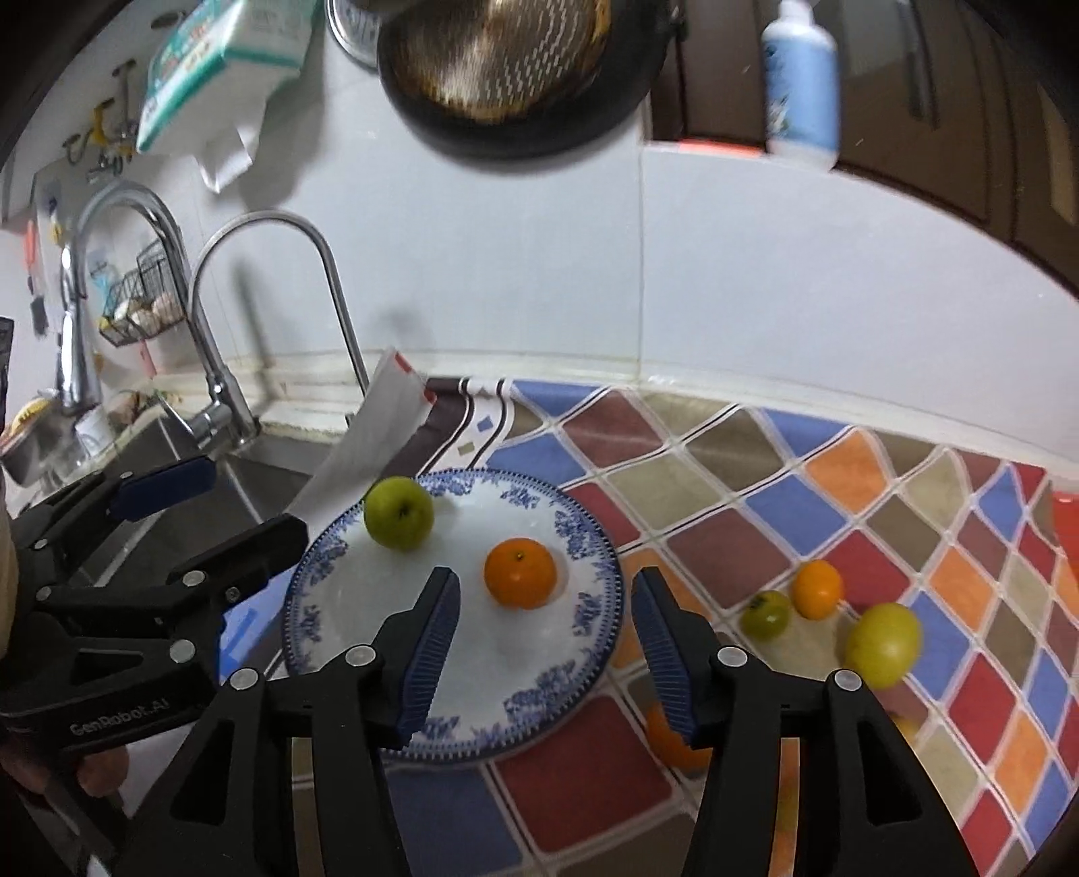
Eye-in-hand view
From the camera's view, which side of the curved faucet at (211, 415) should you push, right or left, to slide it toward the orange at (518, 567)? Left
Wedging a spacer between the curved faucet and the orange at (518, 567), should it be placed just left or right of the curved faucet in the image? Right
If the photo is rotated 90 degrees clockwise, which ends up farther left: the orange at (518, 567) or the curved faucet? The orange
Compared with the orange at (518, 567), does the curved faucet need the focus ring turned more toward infinity? Yes
